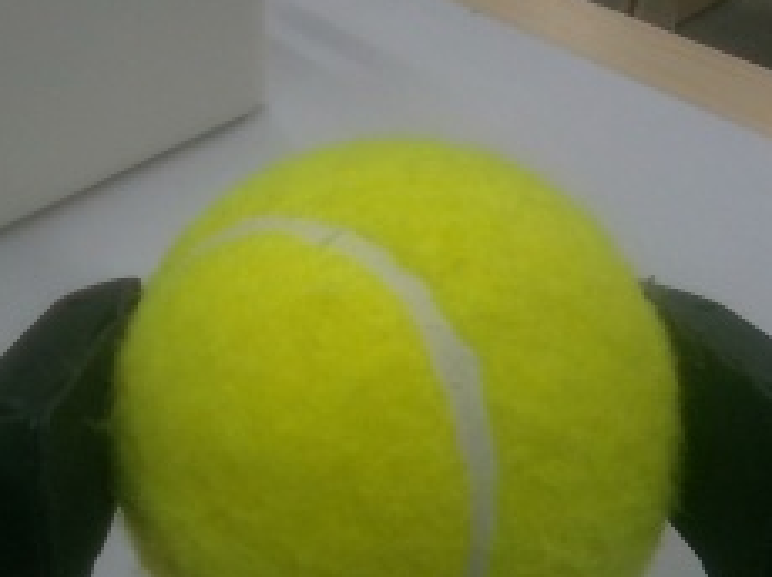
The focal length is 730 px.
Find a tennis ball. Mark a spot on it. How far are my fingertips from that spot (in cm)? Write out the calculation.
Where the fingertips would meet: pixel (371, 317), depth ~ 11.2 cm
Tennis ball: pixel (397, 427), depth ~ 6.5 cm
Forward = object depth - fingertip depth = 6.5 - 11.2 = -4.7 cm
Right of the fingertips ~ -0.1 cm
Down from the fingertips ~ 0.7 cm
Straight-line distance = sqrt(forward**2 + right**2 + down**2) = sqrt((-4.7)**2 + (-0.1)**2 + 0.7**2) = 4.8 cm
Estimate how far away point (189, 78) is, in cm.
28.9
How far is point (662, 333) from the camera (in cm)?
8.2
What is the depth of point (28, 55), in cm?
23.8
